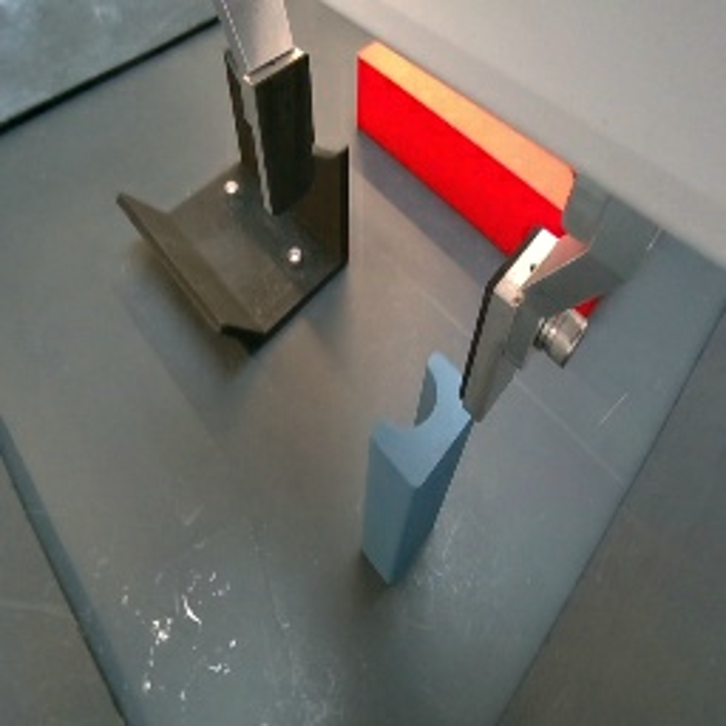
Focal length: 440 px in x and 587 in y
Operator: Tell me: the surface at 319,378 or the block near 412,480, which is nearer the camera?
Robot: the block near 412,480
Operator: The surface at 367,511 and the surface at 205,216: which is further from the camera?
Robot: the surface at 205,216
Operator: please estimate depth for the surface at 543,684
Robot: 19.8 cm
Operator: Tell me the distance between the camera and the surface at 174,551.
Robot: 23.4 cm
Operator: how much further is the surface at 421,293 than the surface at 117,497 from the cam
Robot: 6.9 cm
